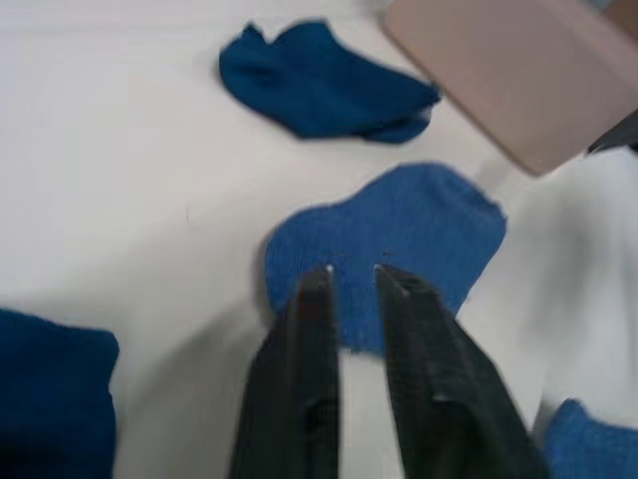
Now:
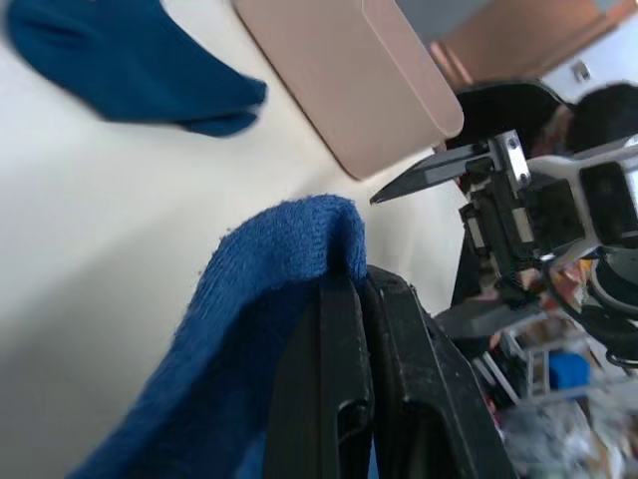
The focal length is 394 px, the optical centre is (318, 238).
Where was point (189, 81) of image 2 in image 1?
[366, 93]
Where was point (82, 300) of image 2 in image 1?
hidden
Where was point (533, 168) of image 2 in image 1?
out of view
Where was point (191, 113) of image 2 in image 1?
[372, 122]
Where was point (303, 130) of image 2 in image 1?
[469, 129]
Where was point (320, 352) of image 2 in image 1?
on the gripper
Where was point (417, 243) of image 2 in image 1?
[620, 239]
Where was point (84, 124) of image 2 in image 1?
[285, 145]
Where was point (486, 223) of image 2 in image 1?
out of view
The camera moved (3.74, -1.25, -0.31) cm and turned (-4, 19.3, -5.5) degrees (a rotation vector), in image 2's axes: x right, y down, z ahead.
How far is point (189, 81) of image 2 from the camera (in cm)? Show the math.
Match in image 1: (366, 93)
Lens distortion: small
Without the rotation = (366, 93) rotated by (4, -19.3, 5.5) degrees = (247, 58)
Shift in x = 247 - 189 = 58 px
Pixels from centre = 247 - 318 = -71 px
Depth = (focal length * move right - pixels from centre * move ahead) / shift = (394 * 3.74 - (-71) * (-0.31)) / 58 = (1473.56 - 22.01) / 58 = 1451.55 / 58 = 25.0 cm
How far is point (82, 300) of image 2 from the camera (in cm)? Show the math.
Match in image 1: hidden, so can't triangulate
Depth by eye ≈ 15.8 cm
